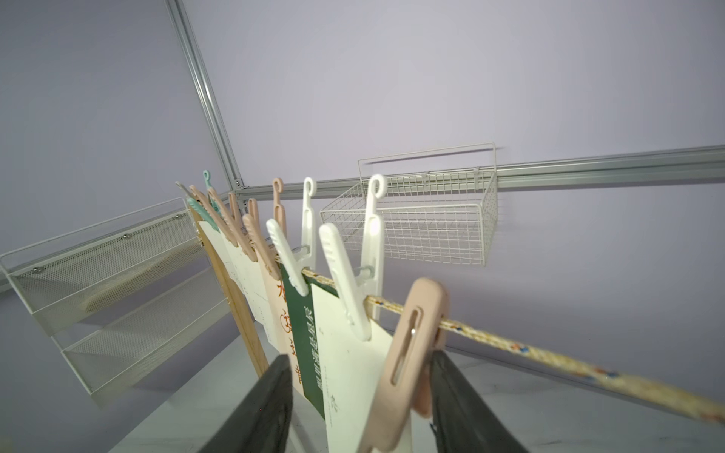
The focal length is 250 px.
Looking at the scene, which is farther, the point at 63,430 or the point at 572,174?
the point at 63,430

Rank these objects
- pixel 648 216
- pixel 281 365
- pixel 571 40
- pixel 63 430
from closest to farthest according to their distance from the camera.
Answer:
pixel 281 365, pixel 571 40, pixel 648 216, pixel 63 430

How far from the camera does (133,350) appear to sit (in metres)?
0.59

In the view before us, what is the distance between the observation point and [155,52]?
649 millimetres

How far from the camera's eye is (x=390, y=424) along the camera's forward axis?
95 mm

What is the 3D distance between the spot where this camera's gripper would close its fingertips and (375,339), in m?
0.03

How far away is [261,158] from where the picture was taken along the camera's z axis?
730 millimetres

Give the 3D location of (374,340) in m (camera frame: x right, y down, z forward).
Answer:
(0.008, 0.056, 0.128)

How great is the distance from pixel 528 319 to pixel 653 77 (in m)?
0.40

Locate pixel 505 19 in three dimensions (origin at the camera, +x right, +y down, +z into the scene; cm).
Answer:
(20.6, -26.4, 35.5)

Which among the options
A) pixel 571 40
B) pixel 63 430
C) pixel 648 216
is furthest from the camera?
pixel 63 430

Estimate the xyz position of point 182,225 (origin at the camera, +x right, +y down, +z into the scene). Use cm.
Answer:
(-47.2, 1.1, 68.0)

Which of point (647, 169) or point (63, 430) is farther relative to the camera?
point (63, 430)

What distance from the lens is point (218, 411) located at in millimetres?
578

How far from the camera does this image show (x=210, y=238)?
37.8cm

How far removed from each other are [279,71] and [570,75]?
546 millimetres

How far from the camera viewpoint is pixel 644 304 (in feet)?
1.31

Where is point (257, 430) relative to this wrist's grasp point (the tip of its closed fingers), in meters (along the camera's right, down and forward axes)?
(-0.027, 0.000, -0.030)

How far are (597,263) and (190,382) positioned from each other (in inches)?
36.72

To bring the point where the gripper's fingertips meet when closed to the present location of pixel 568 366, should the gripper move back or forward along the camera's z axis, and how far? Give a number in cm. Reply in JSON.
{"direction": "back", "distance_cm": 3.0}

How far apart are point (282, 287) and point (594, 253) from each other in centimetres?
48.4

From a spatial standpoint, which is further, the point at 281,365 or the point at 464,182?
the point at 464,182

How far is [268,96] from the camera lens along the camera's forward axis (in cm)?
63.3

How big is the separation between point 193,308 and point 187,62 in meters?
0.64

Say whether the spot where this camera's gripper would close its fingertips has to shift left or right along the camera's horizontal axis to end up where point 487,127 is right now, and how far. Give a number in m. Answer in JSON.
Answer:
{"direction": "right", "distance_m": 0.211}

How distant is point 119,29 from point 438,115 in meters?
0.75

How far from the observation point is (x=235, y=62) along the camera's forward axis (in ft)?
2.13
